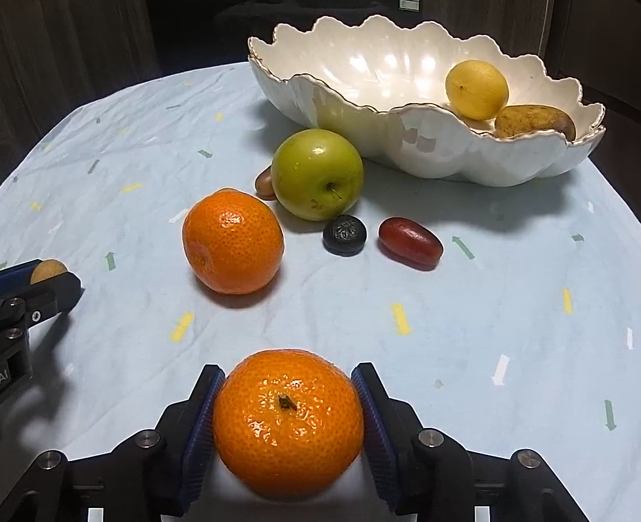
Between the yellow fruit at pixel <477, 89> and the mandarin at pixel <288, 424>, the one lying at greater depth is the yellow fruit.
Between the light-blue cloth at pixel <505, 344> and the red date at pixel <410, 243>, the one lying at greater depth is the red date.
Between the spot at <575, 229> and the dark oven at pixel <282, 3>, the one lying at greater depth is the dark oven at pixel <282, 3>.
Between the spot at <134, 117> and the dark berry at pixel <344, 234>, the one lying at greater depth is the spot at <134, 117>.
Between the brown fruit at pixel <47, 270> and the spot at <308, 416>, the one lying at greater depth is the brown fruit at pixel <47, 270>.
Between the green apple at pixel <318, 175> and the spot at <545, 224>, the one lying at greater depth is the spot at <545, 224>.
